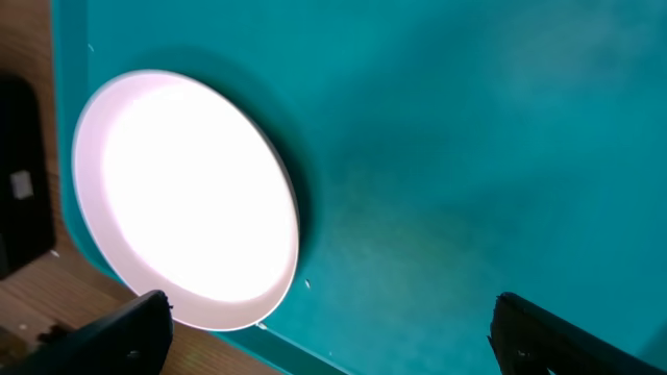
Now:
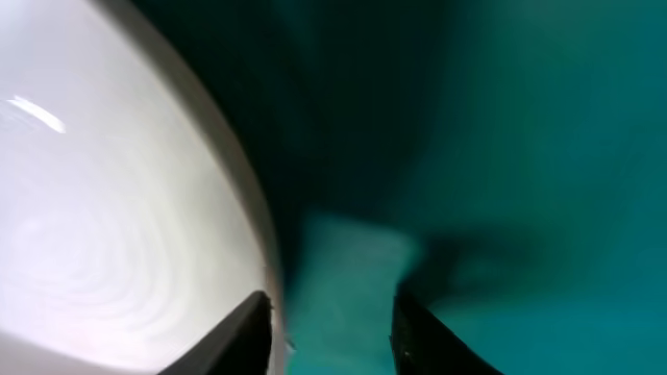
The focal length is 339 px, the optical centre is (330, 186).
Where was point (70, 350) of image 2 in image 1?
[191, 288]
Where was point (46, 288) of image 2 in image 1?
[190, 249]
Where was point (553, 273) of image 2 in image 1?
[417, 241]
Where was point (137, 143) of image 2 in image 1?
[252, 178]
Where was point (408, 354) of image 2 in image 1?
on the gripper
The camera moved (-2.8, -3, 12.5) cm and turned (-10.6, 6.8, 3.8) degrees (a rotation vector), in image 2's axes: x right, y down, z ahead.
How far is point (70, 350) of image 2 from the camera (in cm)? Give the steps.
In image 1: (191, 288)
Lens distortion: small
With the camera's turn undone = (191, 288) rotated by (10.6, -6.8, -3.8) degrees = (154, 237)
Parallax in y = 237 − 350 = -113 px
Pixels from centre = 237 − 186 = 51 px
Depth = (focal length × move down − pixels from centre × move ahead) / parallax = (339 × (-3) − 51 × 12.5) / (-113) = (-1017 − 637.5) / (-113) = -1654.5 / (-113) = 14.6 cm
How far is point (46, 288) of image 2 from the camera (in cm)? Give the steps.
In image 1: (190, 249)
Lens distortion: small
With the camera's turn undone = (190, 249) rotated by (10.6, -6.8, -3.8) degrees = (146, 198)
Parallax in x = 146 − 46 = 100 px
Pixels from centre = 146 − 330 = -184 px
Depth = (focal length × move right − pixels from centre × move ahead) / parallax = (339 × (-2.8) − (-184) × 12.5) / 100 = (-949.2 − (-2300)) / 100 = 1350.8 / 100 = 13.5 cm
